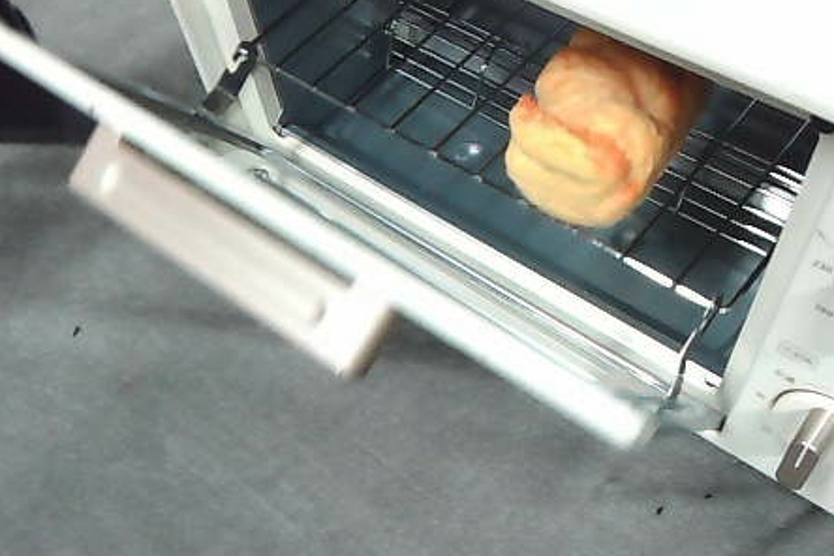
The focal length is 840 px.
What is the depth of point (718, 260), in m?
0.421
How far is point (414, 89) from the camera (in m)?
0.484
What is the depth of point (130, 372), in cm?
43.4
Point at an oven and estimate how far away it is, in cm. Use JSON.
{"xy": [804, 292], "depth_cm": 25.9}
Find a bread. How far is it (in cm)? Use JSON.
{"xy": [609, 113], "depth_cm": 28.2}
